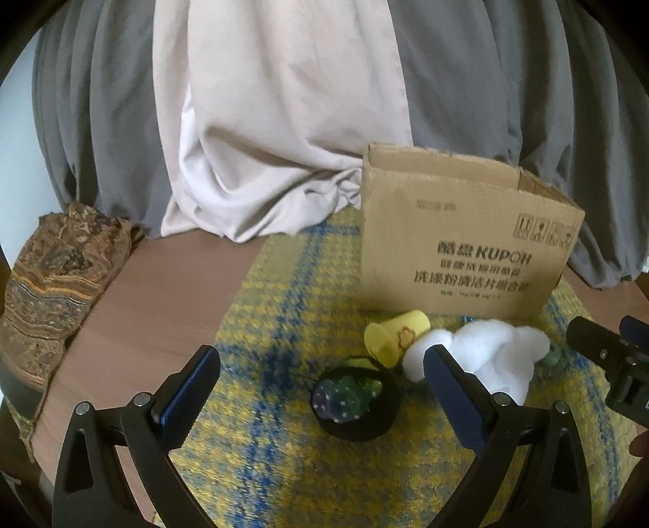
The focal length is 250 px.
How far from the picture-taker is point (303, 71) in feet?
0.98

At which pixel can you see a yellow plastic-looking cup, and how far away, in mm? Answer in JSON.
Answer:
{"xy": [395, 337], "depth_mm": 194}

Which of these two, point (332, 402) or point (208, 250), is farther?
point (208, 250)

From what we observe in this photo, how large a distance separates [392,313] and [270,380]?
143 mm

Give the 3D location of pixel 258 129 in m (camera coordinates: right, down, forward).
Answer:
(-0.089, -0.206, 0.303)

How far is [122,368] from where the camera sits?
0.21m

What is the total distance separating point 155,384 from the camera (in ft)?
0.65

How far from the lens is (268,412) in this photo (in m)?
0.18

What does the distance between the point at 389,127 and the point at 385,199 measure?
0.27 meters

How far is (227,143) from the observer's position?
31.6cm

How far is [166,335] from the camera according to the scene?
0.25m

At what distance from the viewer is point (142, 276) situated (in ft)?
1.17

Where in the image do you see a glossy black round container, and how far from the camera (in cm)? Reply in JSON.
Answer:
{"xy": [357, 399], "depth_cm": 13.6}

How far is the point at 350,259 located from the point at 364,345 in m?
0.14

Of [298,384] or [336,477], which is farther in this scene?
[298,384]

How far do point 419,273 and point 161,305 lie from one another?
326 millimetres

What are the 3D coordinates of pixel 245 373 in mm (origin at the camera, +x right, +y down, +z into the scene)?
(-71, 90, 211)

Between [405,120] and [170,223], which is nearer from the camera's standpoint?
[405,120]

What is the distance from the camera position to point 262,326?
0.840 ft

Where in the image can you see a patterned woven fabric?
(53, 276)
